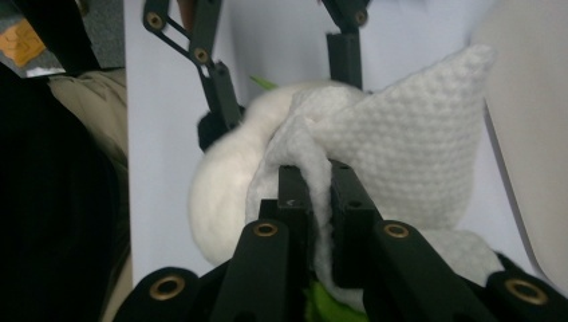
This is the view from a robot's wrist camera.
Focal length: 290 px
Give me the depth of the wipe at column 402, row 134. (in inches) No need to be exact.
4 inches

Work out how far the panda at column 221, row 181 is from the wipe at column 402, row 134. (in inches) No need to be exact.
3 inches

At what distance from the camera does the panda at column 221, row 181 appear in inches? No need to be exact.
5 inches

How far away from the viewer does the surface at column 528, row 121 sit in inches? No need to be exact.
8 inches

the depth at the surface at column 117, row 136 in inches? No need to be exact.
13 inches

Which is the more distant of the surface at column 383, row 137 and the surface at column 488, row 94?
the surface at column 488, row 94

What depth does the camera see the surface at column 225, row 31 at in inches? No need to be exact.
11 inches

